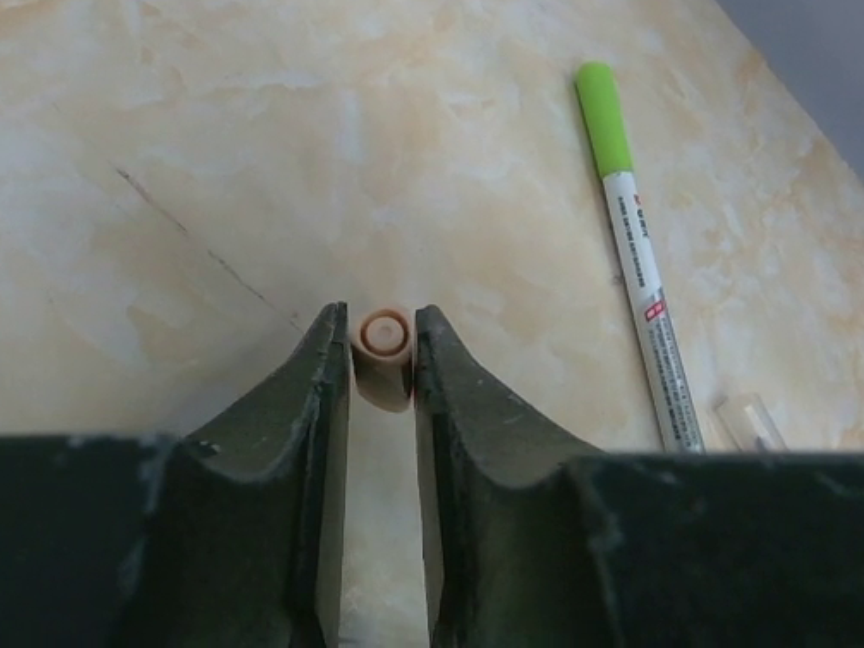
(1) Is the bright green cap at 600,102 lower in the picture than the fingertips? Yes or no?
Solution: No.
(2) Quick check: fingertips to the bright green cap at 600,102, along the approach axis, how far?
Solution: About 0.105 m.
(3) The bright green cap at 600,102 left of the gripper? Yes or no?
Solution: No.
